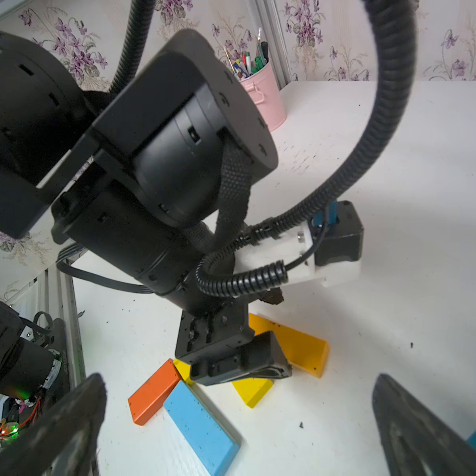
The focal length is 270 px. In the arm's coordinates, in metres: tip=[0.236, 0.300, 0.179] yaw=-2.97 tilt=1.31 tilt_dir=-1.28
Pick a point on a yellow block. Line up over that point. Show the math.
Yellow block: pixel (306, 351)
Going straight down, the gripper lands at: (326, 471)
Error right in the picture ≈ 0.004 m
Error up in the picture ≈ 0.078 m
Picture right, in the arm's axes = (cos(yaw), sin(yaw)) = (cos(-2.97), sin(-2.97)) = (-0.985, -0.171)
Picture up, in the arm's axes = (-sin(yaw), cos(yaw)) = (0.171, -0.985)
Move = error right × picture right + error up × picture up = 0.004 × (-0.985, -0.171) + 0.078 × (0.171, -0.985) = (0.009, -0.078) m
Goal = tip + move = (0.236, 0.300) + (0.009, -0.078) = (0.245, 0.222) m
Distance to move = √(0.009² + (-0.078)²) = 0.079 m
Lined up before the move (within 0.02 m)? 0.079 ≥ 0.02, so no
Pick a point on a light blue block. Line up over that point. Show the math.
Light blue block: pixel (214, 445)
Going straight down, the gripper lands at: (326, 471)
Error right in the picture ≈ -0.090 m
Error up in the picture ≈ 0.020 m
Picture right, in the arm's axes = (cos(yaw), sin(yaw)) = (cos(-2.97), sin(-2.97)) = (-0.985, -0.171)
Picture up, in the arm's axes = (-sin(yaw), cos(yaw)) = (0.171, -0.985)
Move = error right × picture right + error up × picture up = -0.090 × (-0.985, -0.171) + 0.020 × (0.171, -0.985) = (0.092, -0.004) m
Goal = tip + move = (0.236, 0.300) + (0.092, -0.004) = (0.328, 0.296) m
Distance to move = √(0.092² + (-0.004)²) = 0.092 m
Lined up before the move (within 0.02 m)? 0.092 ≥ 0.02, so no
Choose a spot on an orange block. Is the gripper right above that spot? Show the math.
Orange block: pixel (145, 402)
Going straight down, the gripper lands at: (326, 471)
Error right in the picture ≈ -0.175 m
Error up in the picture ≈ 0.061 m
Picture right, in the arm's axes = (cos(yaw), sin(yaw)) = (cos(-2.97), sin(-2.97)) = (-0.985, -0.171)
Picture up, in the arm's axes = (-sin(yaw), cos(yaw)) = (0.171, -0.985)
Move = error right × picture right + error up × picture up = -0.175 × (-0.985, -0.171) + 0.061 × (0.171, -0.985) = (0.183, -0.030) m
Goal = tip + move = (0.236, 0.300) + (0.183, -0.030) = (0.419, 0.270) m
Distance to move = √(0.183² + (-0.030)²) = 0.185 m
Lined up (within 0.02 m)? 0.185 ≥ 0.02, so no
